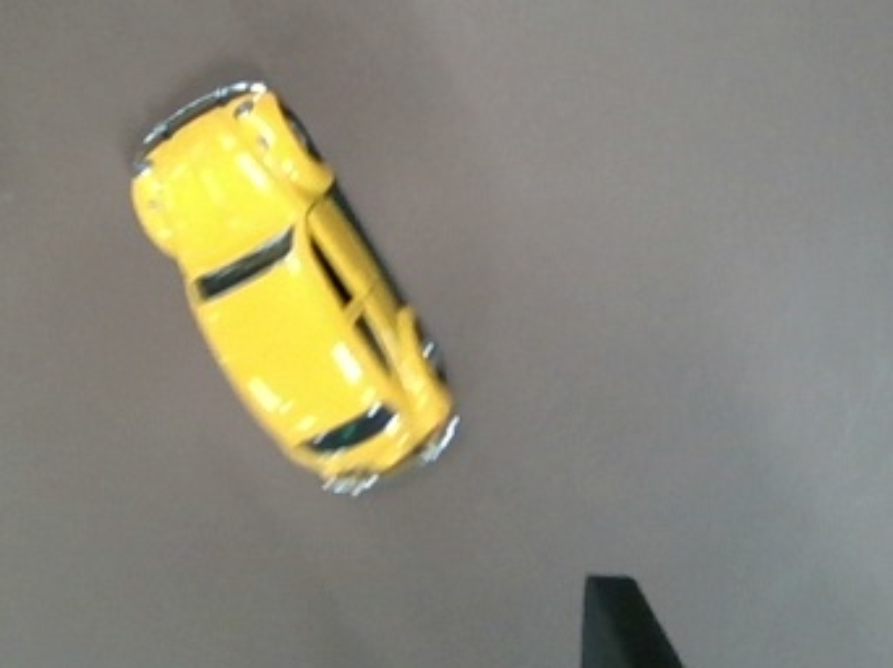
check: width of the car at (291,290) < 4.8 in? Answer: Yes.
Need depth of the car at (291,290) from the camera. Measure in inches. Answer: Roughly 9.4 in.
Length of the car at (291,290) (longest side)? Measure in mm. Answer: It measures roughly 108 mm.
